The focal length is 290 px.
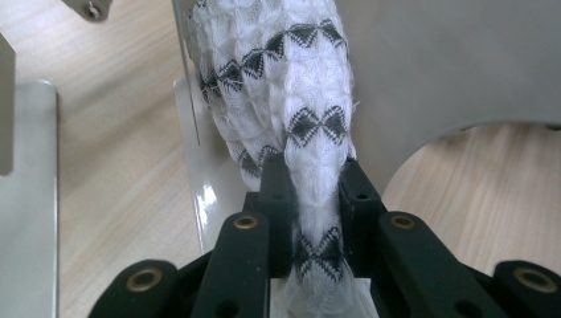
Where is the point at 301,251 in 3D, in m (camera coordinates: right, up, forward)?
(0.006, -0.026, 0.081)

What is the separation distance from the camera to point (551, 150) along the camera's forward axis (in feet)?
0.721

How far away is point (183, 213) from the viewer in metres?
0.146

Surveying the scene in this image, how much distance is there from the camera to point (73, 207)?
13.7cm

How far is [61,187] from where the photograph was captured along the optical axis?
140 mm

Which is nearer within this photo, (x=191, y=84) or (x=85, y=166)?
(x=85, y=166)

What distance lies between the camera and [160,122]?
0.167 meters

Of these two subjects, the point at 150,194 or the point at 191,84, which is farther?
the point at 191,84

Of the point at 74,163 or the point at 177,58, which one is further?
the point at 177,58

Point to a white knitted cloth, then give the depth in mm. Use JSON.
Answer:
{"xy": [291, 85], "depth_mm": 85}

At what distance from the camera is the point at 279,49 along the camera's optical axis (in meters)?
0.088

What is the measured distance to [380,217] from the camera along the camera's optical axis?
73 mm

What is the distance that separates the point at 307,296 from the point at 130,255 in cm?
9.4

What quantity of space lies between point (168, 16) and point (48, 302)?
189mm

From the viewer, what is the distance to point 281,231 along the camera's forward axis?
0.075 m

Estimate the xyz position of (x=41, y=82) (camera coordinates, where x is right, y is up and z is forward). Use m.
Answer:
(-0.136, 0.043, 0.162)

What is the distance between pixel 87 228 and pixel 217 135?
79mm

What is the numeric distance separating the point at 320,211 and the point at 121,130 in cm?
13.2
